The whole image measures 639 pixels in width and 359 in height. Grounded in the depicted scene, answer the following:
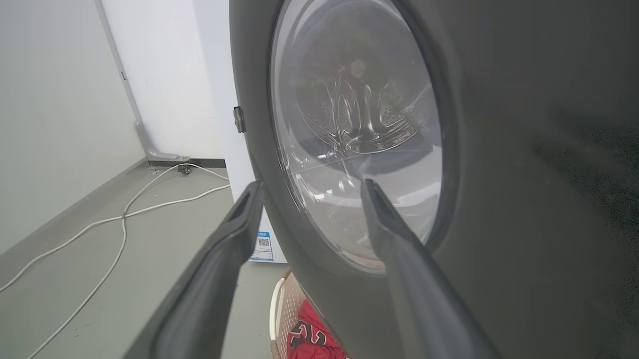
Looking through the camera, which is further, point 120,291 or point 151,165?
point 151,165

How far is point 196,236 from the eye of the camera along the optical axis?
2.765 feet

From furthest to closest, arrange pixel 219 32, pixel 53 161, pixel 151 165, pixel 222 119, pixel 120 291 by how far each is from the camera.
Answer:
pixel 151 165 → pixel 53 161 → pixel 120 291 → pixel 222 119 → pixel 219 32

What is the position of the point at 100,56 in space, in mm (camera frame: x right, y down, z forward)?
(-876, -471, 952)

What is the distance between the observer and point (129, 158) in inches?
45.02

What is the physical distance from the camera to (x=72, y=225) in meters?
0.898

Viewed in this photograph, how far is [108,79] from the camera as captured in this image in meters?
1.001

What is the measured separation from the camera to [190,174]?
122.1cm

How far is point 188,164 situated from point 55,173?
0.501 m

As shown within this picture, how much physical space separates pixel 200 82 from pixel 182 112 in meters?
0.188

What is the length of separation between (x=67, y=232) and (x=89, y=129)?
0.398m

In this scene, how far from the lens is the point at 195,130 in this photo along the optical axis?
118.2cm

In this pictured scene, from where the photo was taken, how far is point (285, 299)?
0.495 meters

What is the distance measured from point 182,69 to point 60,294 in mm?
894

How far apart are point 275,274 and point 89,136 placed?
3.048 feet

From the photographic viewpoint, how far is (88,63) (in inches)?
35.65

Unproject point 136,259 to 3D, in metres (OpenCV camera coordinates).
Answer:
(-0.573, 0.275, 0.763)

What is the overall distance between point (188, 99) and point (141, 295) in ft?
2.674

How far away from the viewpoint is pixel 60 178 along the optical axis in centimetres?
83.8

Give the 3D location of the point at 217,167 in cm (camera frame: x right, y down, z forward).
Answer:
(-51.4, -2.8, 127.0)

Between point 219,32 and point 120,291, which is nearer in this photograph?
point 219,32

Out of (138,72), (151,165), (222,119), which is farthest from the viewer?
(151,165)

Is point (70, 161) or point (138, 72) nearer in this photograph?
point (70, 161)
